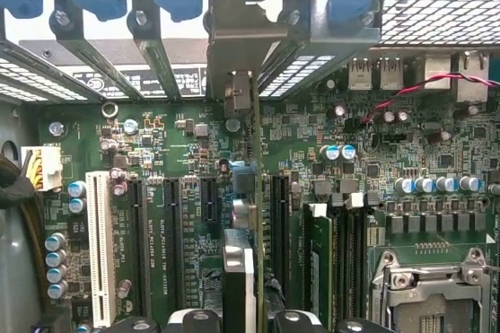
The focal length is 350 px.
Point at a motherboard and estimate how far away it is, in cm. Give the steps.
Location: (379, 214)
Opposite edges: (46, 192), (498, 227)
Size in the image = √((498 - 46)² + (227 - 192)²) = 453 px
True size ≈ 27.3 cm
Depth = focal length · true size / size in the image = 350 · 27.3 / 453 = 21.1 cm
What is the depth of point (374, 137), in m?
0.209
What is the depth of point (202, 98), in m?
0.200
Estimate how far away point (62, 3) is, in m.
0.090
